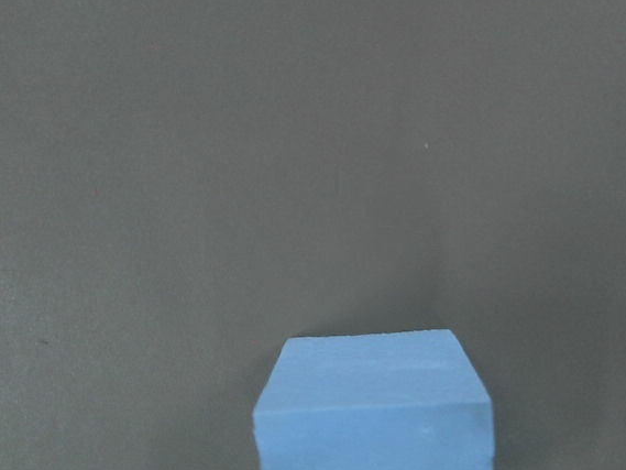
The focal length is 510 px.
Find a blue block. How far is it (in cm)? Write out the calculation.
Pixel: (370, 419)
Edges: (253, 418), (492, 418)
Size in pixels = 492 - 253 = 239 px
Physical size ≈ 5.5 cm
Depth = focal length · physical size / size in pixels = 510 · 5.5 / 239 = 11.7 cm
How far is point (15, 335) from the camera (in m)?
0.188
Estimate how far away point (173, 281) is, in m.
0.183
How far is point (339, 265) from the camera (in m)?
0.180
